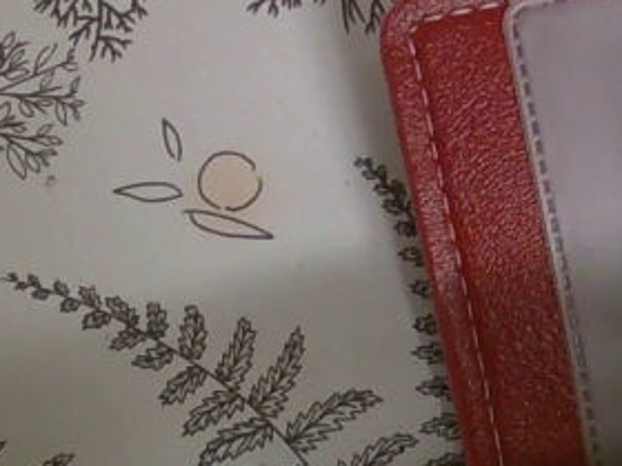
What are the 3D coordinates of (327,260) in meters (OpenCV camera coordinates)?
(0.002, 0.003, 0.103)

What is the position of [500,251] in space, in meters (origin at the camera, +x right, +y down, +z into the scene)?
(0.020, 0.002, 0.096)

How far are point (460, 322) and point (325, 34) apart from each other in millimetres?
37

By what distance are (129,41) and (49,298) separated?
0.106 ft

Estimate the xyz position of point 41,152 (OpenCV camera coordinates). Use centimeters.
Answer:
(-3.2, -1.0, 10.2)

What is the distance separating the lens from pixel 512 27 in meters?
0.095

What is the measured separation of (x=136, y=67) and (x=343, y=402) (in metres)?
0.046

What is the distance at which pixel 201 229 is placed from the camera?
4.04 inches

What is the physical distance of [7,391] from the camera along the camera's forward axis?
0.333ft

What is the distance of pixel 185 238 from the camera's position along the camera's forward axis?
0.102 m

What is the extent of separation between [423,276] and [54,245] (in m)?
0.043

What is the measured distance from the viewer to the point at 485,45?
3.74 inches

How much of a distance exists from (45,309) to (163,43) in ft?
0.114

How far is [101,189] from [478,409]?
0.163 feet

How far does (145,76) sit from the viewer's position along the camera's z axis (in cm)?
10.3

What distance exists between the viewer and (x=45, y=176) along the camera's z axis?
0.335ft

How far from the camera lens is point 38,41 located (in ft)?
0.336

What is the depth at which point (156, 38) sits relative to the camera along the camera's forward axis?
103 millimetres
